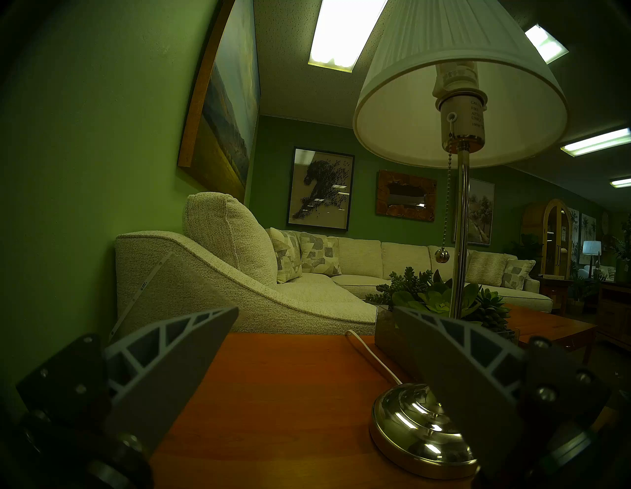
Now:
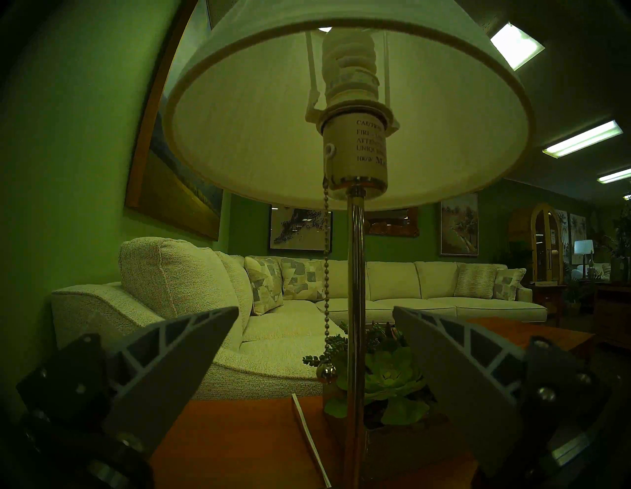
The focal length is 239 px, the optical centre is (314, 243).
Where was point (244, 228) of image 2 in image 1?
[265, 202]
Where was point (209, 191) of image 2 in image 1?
[239, 161]
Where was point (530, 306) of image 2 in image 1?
[537, 297]
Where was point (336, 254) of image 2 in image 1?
[352, 233]
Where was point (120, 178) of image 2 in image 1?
[175, 138]
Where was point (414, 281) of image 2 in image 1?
[426, 264]
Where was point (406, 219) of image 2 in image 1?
[422, 205]
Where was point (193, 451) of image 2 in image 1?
[278, 368]
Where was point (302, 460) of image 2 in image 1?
[371, 374]
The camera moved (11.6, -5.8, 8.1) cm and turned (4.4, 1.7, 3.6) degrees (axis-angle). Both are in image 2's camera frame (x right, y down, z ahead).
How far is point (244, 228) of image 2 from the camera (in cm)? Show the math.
In image 1: (265, 202)
Lens distortion: small
With the camera's turn undone = (265, 202) rotated by (-4.4, -1.7, -3.6) degrees = (256, 224)
Disparity in x = 256 - 244 = 12 px
Pixels from centre = 256 - 314 = -58 px
Depth = (focal length * move right - pixels from centre * move ahead) / disparity = (239 * 11.6 - (-58) * 8.1) / 12 = (2772.4 - (-469.8)) / 12 = 3242.2 / 12 = 270.2 cm
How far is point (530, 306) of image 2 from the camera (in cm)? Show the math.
In image 1: (537, 297)
Lens distortion: too large to triangulate
Depth by eye ≈ 203.9 cm
